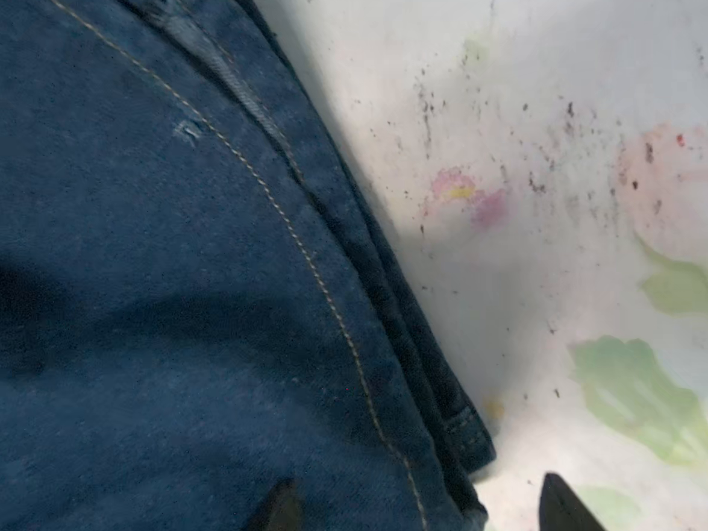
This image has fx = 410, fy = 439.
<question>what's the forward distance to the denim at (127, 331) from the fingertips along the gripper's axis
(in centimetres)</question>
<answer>5.1</answer>
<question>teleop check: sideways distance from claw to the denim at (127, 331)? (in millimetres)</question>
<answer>left by 93</answer>
